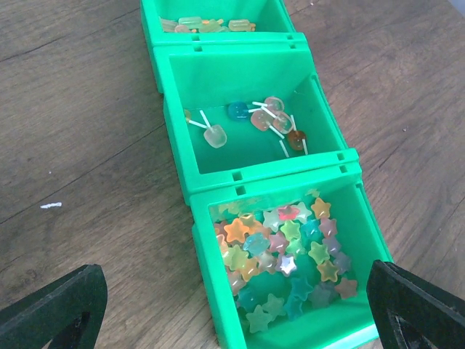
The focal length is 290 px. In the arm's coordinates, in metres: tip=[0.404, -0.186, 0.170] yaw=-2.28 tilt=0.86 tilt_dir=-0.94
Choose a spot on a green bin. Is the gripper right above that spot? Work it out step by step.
Green bin: at (344, 325)
Spot straight below the gripper: (187, 290)
Error right in the image ≈ 0.101 m
Error up in the image ≈ -0.024 m
Image right, in the arm's axes = (cos(yaw), sin(yaw)) = (cos(-2.28), sin(-2.28)) = (-0.651, -0.759)
Image up, in the arm's axes = (-sin(yaw), cos(yaw)) = (0.759, -0.651)
Move = error right · image right + error up · image up = 0.101 · (-0.651, -0.759) + (-0.024) · (0.759, -0.651) = (-0.084, -0.061) m
New position = tip + move = (0.404, -0.186) + (-0.084, -0.061) = (0.320, -0.247) m
Distance to move = √((-0.084)² + (-0.061)²) = 0.104 m
Lined up (within 0.02 m)? 0.104 ≥ 0.02, so no
